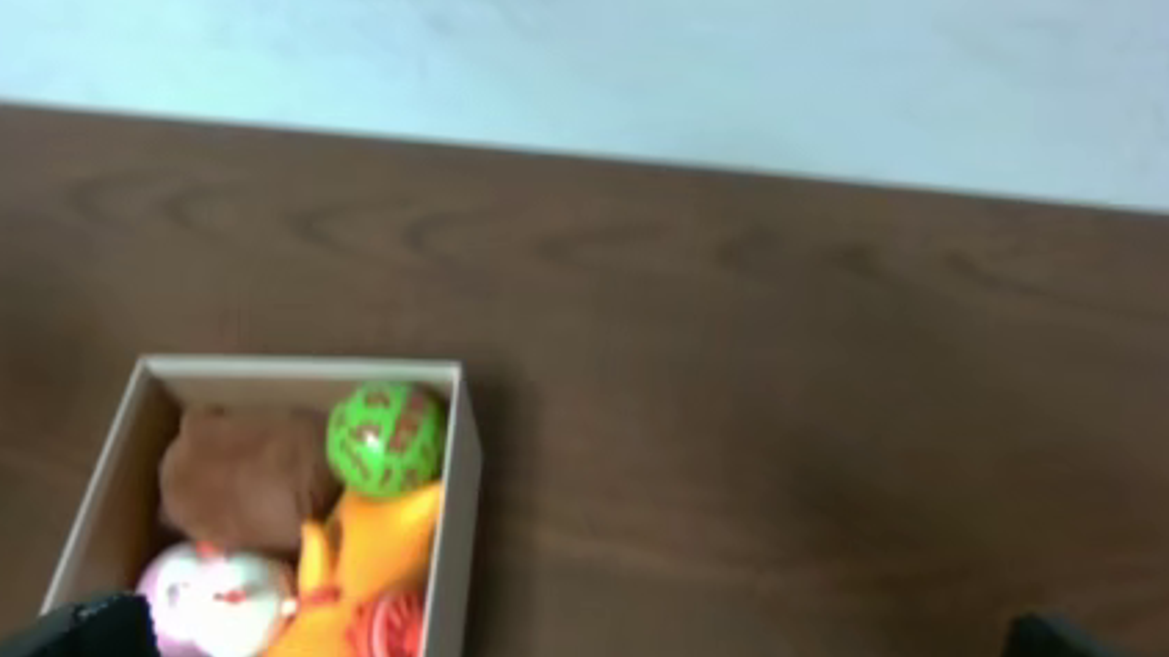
Turning the picture 90 degrees clockwise into portrait, which half would hold the orange toy, the top or bottom? Format: JSON
=> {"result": "top"}
Which way should the orange toy be pushed to move it toward the nearest side edge of the photo, right or left? Format: JSON
=> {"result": "left"}
If someone looks at this photo as it is, which side, left or right, should they search for the green ball? Format: JSON
=> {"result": "left"}
